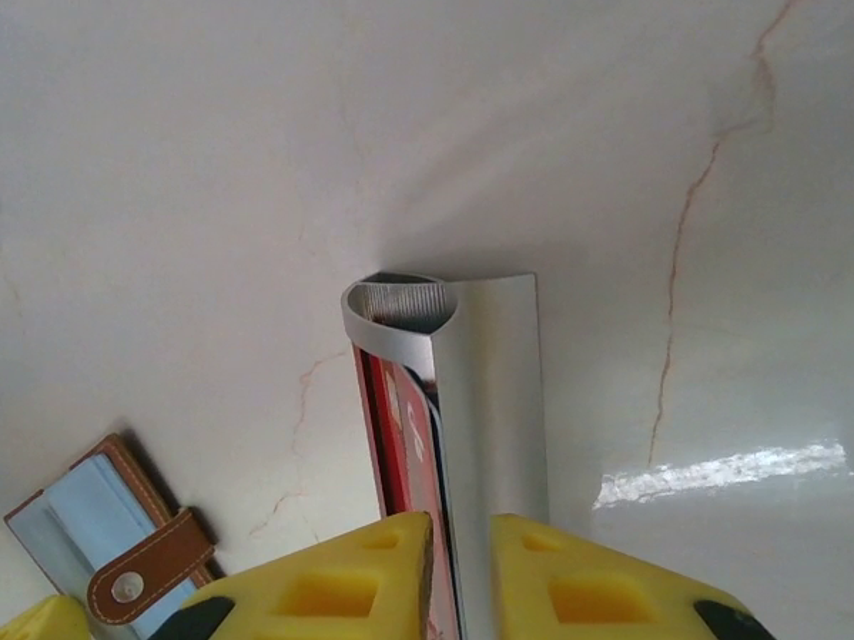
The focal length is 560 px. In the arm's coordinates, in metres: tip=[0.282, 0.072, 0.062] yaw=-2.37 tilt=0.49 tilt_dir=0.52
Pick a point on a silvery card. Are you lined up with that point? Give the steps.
Silvery card: pixel (499, 396)
Where the gripper would land: (556, 413)
Offset right in the image ≈ -0.010 m
Offset up in the image ≈ 0.008 m
Image right, in the arm's axes = (cos(yaw), sin(yaw)) = (cos(-2.37), sin(-2.37)) = (-0.717, -0.697)
Image up, in the arm's axes = (-sin(yaw), cos(yaw)) = (0.697, -0.717)
Move = offset right × image right + offset up × image up = -0.010 × (-0.717, -0.697) + 0.008 × (0.697, -0.717) = (0.013, 0.001) m
Goal = tip + move = (0.282, 0.072) + (0.013, 0.001) = (0.295, 0.073) m
Distance to move = √(0.013² + 0.001²) = 0.013 m
Lined up (within 0.02 m)? 0.013 < 0.02, so yes
